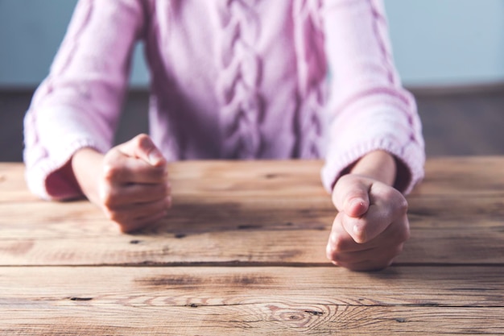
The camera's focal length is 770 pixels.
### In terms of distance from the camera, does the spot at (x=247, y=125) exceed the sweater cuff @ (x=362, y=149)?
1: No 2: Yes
2

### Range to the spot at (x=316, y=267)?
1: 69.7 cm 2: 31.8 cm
1

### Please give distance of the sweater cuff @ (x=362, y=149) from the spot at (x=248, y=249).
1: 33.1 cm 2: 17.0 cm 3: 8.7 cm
2

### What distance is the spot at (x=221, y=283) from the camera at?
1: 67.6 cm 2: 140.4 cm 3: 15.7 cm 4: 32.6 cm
1

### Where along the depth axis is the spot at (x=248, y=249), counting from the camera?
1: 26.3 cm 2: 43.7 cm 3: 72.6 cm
3

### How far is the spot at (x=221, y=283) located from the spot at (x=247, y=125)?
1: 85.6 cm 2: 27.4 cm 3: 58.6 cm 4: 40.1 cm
4

